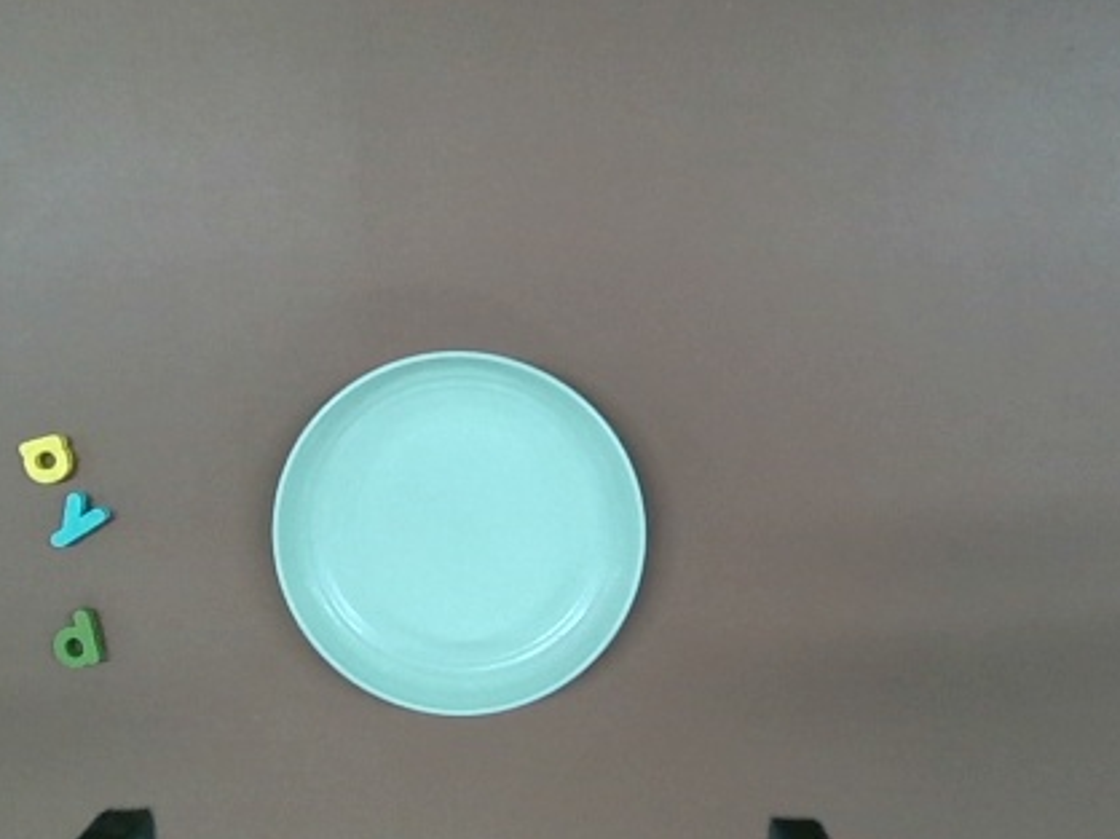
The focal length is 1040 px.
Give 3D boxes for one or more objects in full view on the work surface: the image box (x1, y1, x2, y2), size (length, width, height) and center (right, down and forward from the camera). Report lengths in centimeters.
- turquoise plate: [273, 351, 646, 716], [19.4, 19.1, 1.9], [-5.4, 6.2, 56.4] cm

